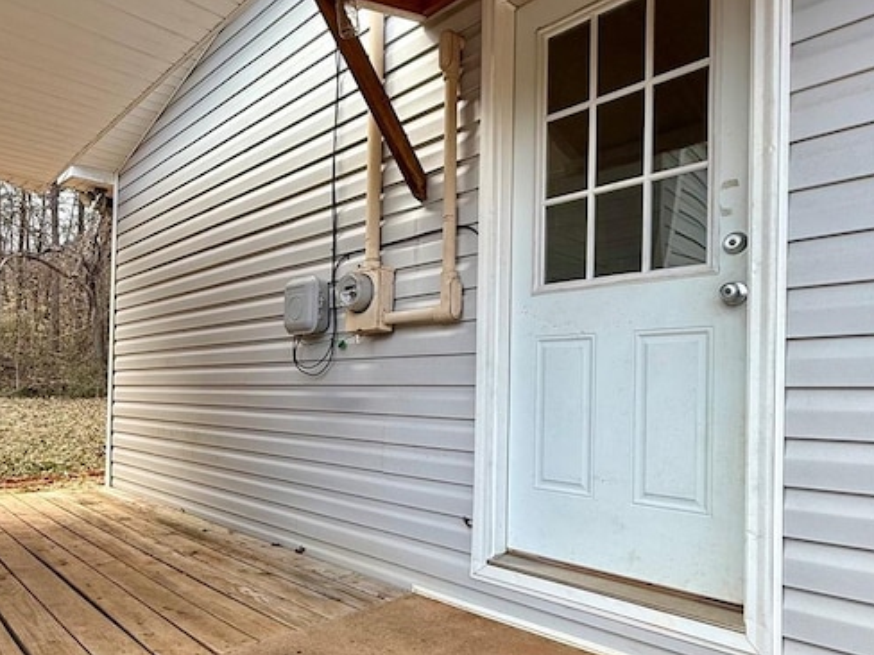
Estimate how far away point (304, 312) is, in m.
3.16
